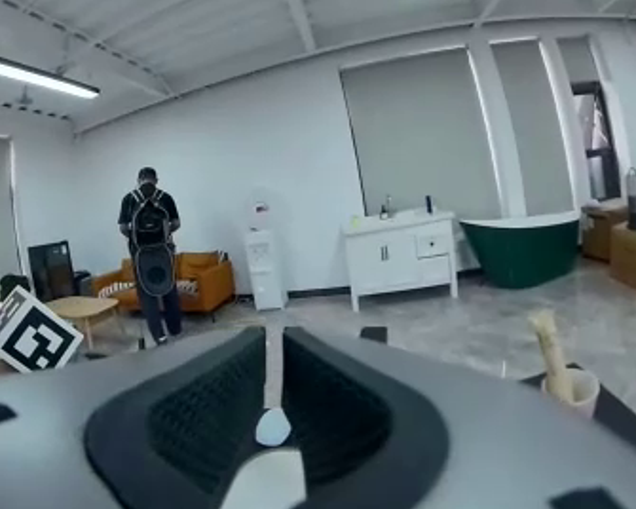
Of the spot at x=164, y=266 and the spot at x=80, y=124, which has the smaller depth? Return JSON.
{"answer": "spot at x=164, y=266"}
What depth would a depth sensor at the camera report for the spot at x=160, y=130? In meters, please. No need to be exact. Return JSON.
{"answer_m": 3.1}
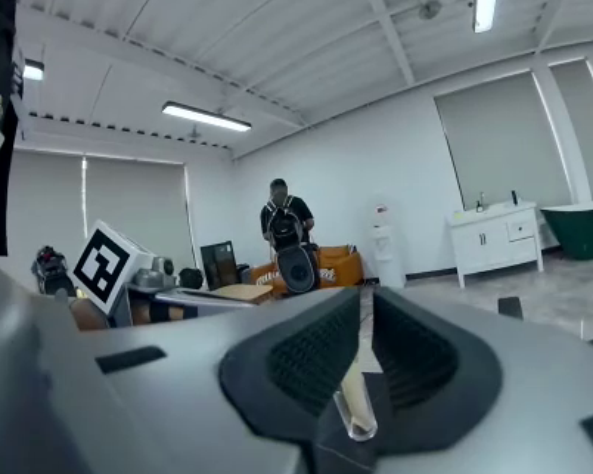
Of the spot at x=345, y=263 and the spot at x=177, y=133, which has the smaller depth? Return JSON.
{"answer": "spot at x=345, y=263"}
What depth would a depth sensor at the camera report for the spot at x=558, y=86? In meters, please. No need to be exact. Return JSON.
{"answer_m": 1.1}
